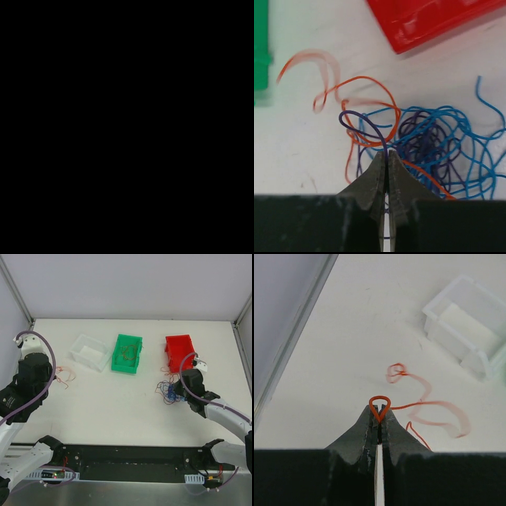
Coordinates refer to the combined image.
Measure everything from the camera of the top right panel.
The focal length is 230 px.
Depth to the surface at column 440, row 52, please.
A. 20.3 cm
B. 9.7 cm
A. 20.3 cm
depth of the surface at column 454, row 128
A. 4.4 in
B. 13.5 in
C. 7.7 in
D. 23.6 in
C. 7.7 in
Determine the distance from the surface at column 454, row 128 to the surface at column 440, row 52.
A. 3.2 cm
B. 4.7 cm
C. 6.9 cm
C. 6.9 cm
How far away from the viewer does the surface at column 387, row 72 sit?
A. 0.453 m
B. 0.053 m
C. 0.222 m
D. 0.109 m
C. 0.222 m
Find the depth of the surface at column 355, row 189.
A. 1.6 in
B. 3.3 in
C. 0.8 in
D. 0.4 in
B. 3.3 in
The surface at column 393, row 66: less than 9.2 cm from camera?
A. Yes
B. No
B. No
